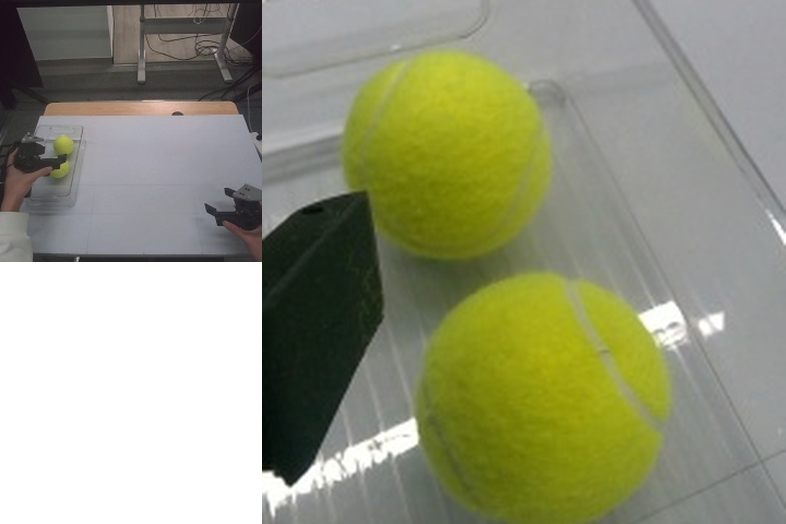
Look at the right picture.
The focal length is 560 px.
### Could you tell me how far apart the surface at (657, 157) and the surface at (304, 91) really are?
About 15.3cm.

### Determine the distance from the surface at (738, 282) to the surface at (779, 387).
About 4.2cm.

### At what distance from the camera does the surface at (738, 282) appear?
About 21.0cm.

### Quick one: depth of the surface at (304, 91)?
About 24.2cm.

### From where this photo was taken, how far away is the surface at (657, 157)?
About 23.7cm.

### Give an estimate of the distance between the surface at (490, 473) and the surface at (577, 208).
About 12.3cm.

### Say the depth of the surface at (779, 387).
About 19.1cm.

